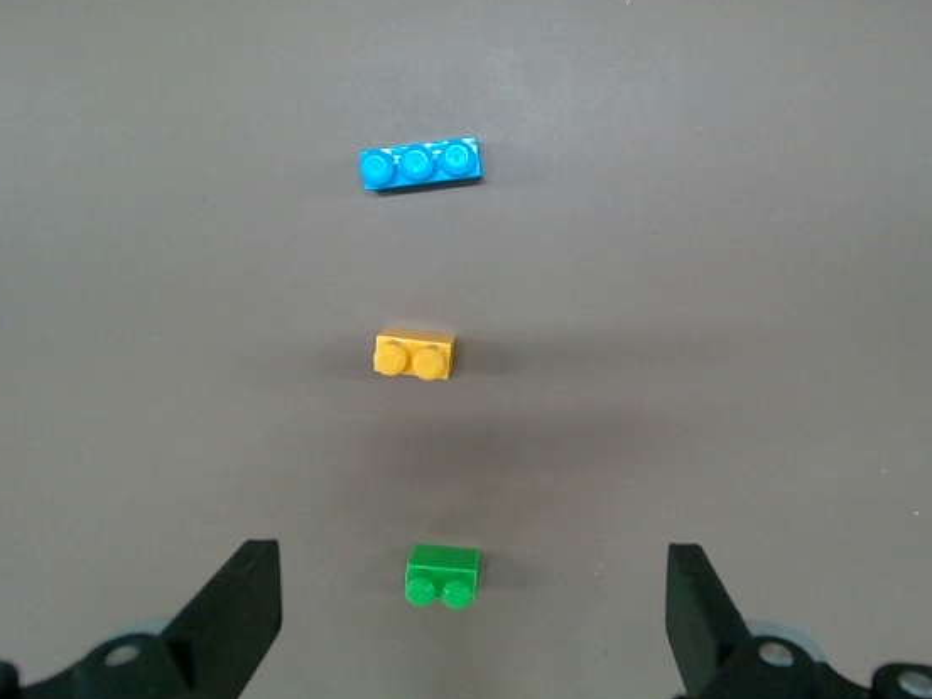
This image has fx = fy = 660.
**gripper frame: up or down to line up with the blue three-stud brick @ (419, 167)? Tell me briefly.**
You'd move up.

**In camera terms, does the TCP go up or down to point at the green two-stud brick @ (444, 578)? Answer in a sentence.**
In the camera picture, the jaws need to travel toward the green two-stud brick @ (444, 578) by going down.

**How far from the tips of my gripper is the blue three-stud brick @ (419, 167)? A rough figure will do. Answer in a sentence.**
The blue three-stud brick @ (419, 167) lies roughly 15 in from the fingertips.

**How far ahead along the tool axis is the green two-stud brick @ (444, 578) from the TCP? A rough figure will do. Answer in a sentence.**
Along where the gripper points, the separation between its tips and the green two-stud brick @ (444, 578) is 15 in.

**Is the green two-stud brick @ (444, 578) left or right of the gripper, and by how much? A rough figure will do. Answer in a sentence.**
The side offset from the fingertips to the green two-stud brick @ (444, 578) works out to 2 in to the left.

